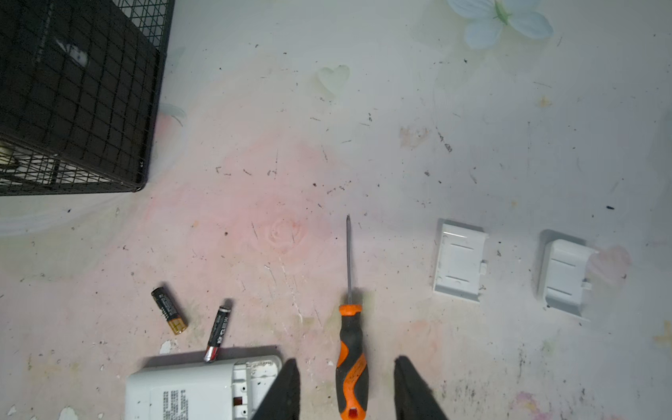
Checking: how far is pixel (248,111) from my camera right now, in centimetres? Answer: Depth: 28.9 cm.
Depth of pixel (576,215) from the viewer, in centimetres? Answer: Close to 23.3 cm.
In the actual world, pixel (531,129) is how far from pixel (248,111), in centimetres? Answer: Just about 28.3 cm.
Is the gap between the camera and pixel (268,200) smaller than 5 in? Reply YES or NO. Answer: NO
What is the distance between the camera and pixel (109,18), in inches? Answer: About 9.9 in.
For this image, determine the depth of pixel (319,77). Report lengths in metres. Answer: I'd say 0.291 m.
